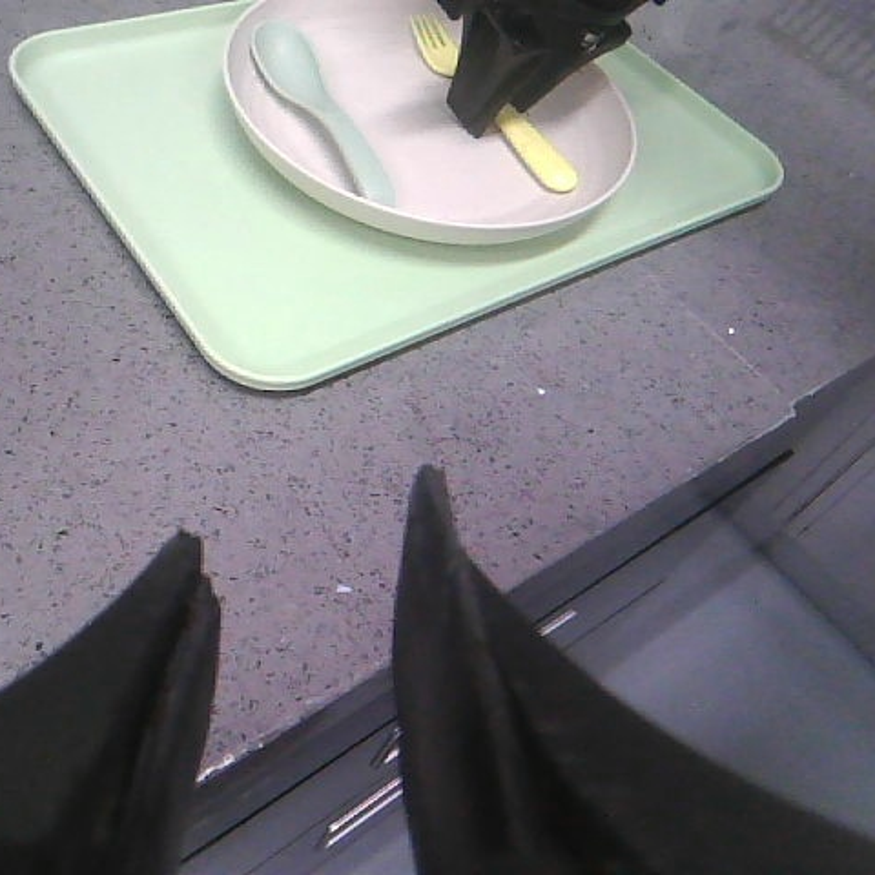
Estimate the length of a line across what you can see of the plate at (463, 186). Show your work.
True size ≈ 21.6 cm
Opposite edges: (226, 45), (610, 194)
Apparent size = sqrt((610 - 226)^2 + (194 - 45)^2) = 412 px
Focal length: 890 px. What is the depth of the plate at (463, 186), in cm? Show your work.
Depth = focal length * true size / apparent size = 890 * 21.6 / 412 = 46.7 cm
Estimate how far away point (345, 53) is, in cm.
53.2
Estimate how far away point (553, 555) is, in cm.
34.4
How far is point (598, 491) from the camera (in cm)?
36.7
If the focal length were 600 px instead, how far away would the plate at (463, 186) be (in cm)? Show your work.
Depth = focal length * true size / apparent size = 600 * 21.6 / 412 = 31.5 cm
